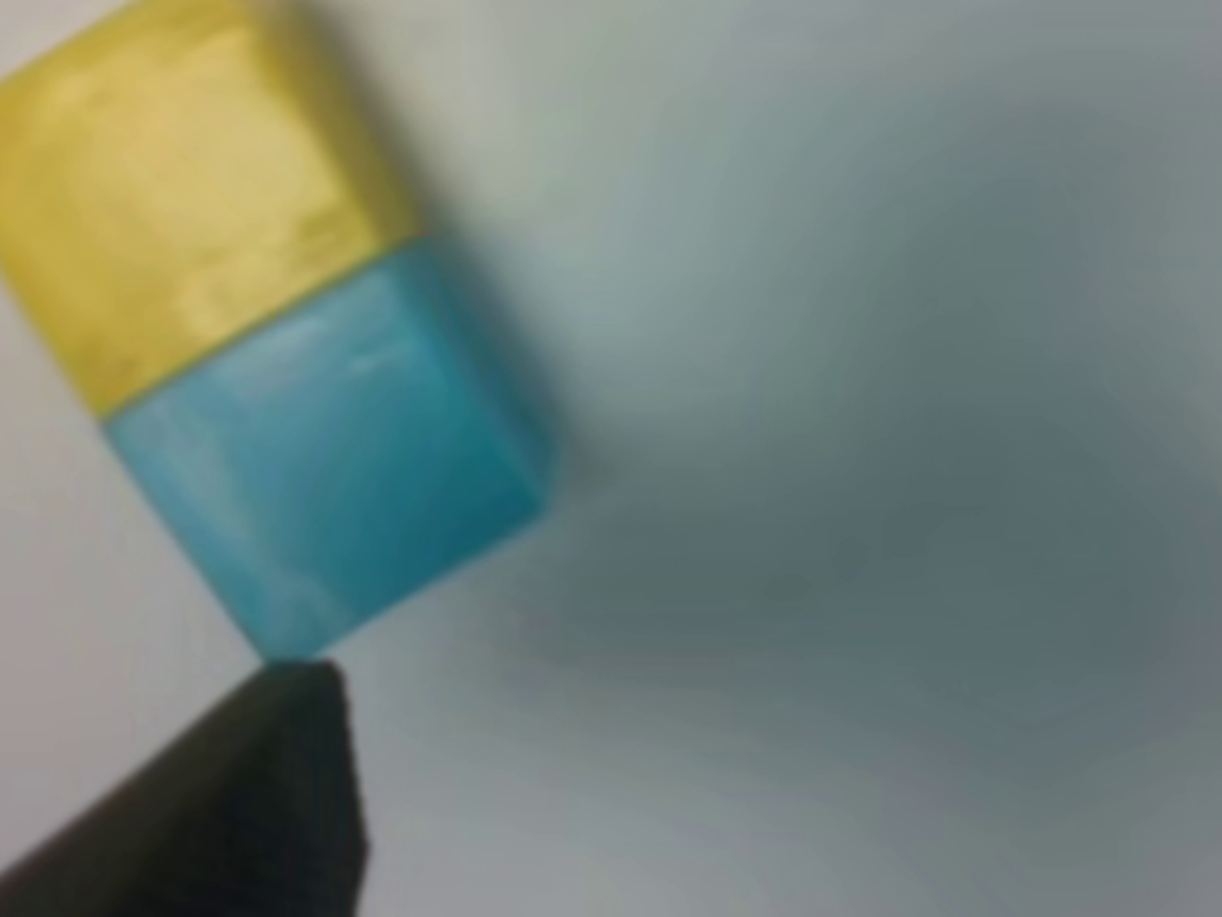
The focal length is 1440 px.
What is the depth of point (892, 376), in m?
0.223
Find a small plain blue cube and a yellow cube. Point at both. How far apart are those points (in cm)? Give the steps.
Small plain blue cube: pixel (339, 457), depth ≈ 18.1 cm
Yellow cube: pixel (180, 173), depth ≈ 17.3 cm
Gap in the image plane ≈ 3.8 cm
Depth gap = 18.1 − 17.3 = 0.8 cm
Distance = √(gap in the image plane² + depth gap²) = √(3.8² + 0.8²) = 3.9 cm
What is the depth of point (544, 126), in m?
0.212
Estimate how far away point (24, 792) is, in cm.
21.7
